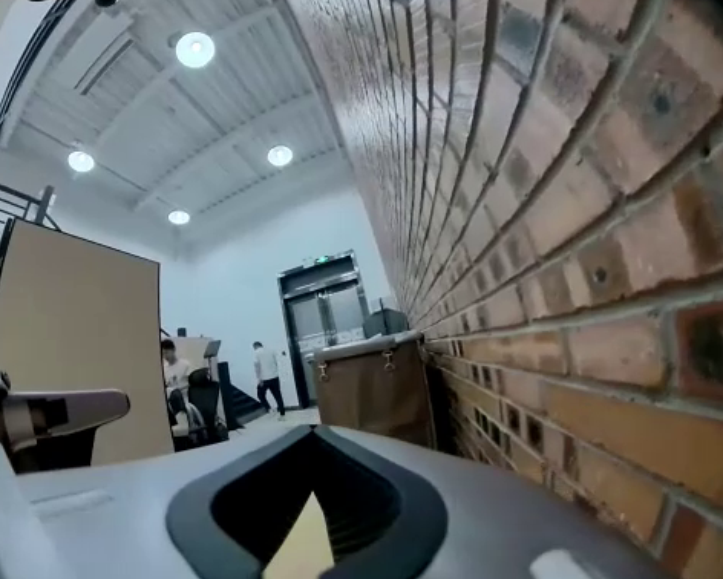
From where this photo was taken, how far away is the surface at [284, 209]? Measure in m.
=> ~5.58 m.
how far away is the surface at [284, 209] from the surface at [170, 158]
Measure in m.
=> ~2.99 m.
Camera-to-surface at [183, 241] range? Measure in m.
=> ~5.70 m.
How far is the surface at [279, 111] from me, looking through this camera? Measure in m.
=> ~3.93 m.
I want to know how far the surface at [183, 241] is from the surface at [247, 310]. Measure in m.
=> ~3.37 m.
Looking at this photo, what's the depth of the surface at [388, 213]? Measure in m.
=> ~1.41 m.
How far is the surface at [394, 179] from where the picture was taken? Measure in m.
=> ~0.88 m.
